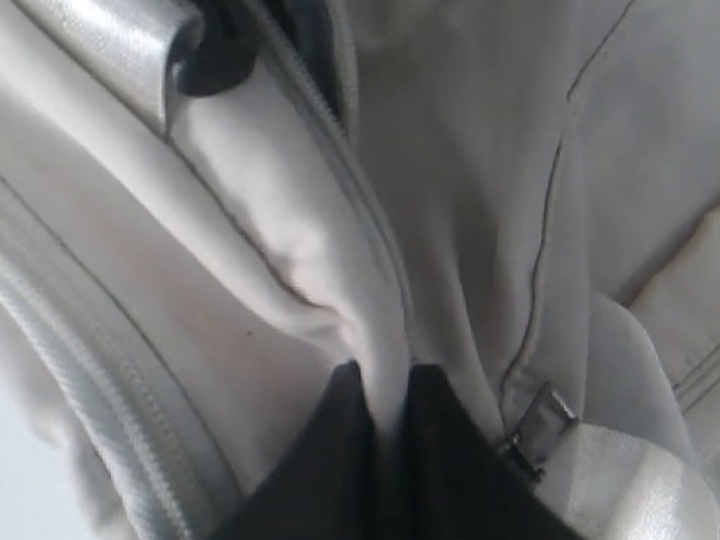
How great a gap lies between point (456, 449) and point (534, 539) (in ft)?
0.06

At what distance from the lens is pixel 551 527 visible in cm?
7.4

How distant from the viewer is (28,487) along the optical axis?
31.7cm

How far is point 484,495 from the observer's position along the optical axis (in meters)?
0.08

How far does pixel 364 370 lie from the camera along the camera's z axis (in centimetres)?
11.1

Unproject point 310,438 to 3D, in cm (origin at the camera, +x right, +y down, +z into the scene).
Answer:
(-0.6, 2.1, 9.3)

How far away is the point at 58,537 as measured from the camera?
12.35 inches

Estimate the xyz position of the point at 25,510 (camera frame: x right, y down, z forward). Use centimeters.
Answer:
(-14.3, 10.2, 31.6)

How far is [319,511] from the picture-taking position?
7.7cm

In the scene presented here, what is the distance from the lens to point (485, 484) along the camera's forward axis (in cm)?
8.2

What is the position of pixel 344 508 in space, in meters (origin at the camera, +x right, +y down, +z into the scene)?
(-0.002, 0.026, 0.080)

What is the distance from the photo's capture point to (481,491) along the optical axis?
80 millimetres

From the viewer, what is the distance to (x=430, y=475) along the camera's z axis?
8.6 centimetres
